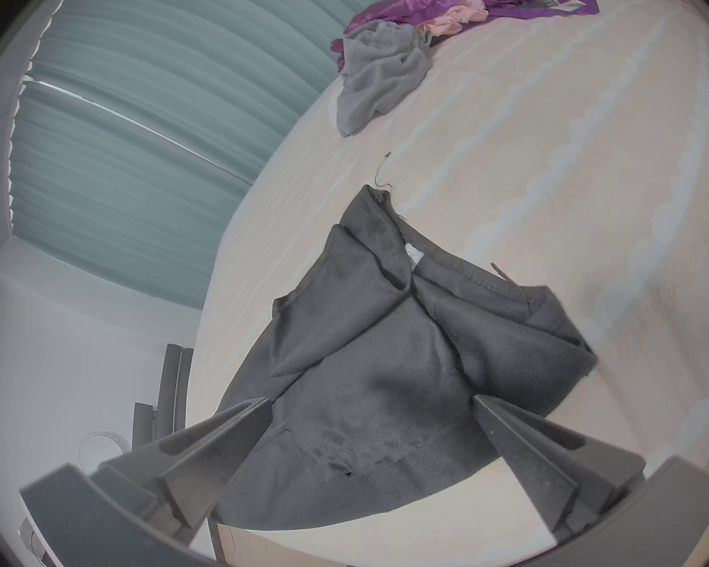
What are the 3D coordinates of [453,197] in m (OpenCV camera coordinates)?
(0.073, -0.065, 0.149)

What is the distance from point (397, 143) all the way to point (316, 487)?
34.5cm

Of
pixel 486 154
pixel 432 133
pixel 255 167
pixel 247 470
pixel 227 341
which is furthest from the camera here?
pixel 255 167

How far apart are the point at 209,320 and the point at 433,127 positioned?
82.5 cm

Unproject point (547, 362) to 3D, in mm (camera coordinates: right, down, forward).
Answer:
(85, 34, 72)

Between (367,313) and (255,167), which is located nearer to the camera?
(367,313)

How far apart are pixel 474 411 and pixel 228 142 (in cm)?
174.4

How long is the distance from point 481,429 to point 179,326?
8.986 ft

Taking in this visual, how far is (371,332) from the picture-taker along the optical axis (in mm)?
147

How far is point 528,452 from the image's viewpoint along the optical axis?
0.144ft

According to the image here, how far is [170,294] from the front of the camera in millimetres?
1958

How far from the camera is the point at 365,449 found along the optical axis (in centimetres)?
11.4

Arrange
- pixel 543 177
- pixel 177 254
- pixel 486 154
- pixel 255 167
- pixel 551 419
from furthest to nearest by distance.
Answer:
pixel 177 254, pixel 255 167, pixel 486 154, pixel 543 177, pixel 551 419

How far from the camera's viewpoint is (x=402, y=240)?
0.17 m

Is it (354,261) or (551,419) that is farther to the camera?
(354,261)

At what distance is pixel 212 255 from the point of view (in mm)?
1801

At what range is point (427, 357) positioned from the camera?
11.2 centimetres

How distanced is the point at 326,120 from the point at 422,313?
2.024 feet

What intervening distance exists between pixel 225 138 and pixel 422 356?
5.584 feet

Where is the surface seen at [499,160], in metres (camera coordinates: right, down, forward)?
(0.104, -0.091, 0.128)

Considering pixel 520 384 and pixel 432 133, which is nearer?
pixel 520 384

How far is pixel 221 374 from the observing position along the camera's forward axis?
41.2 cm

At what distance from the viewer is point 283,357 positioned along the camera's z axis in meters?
0.21
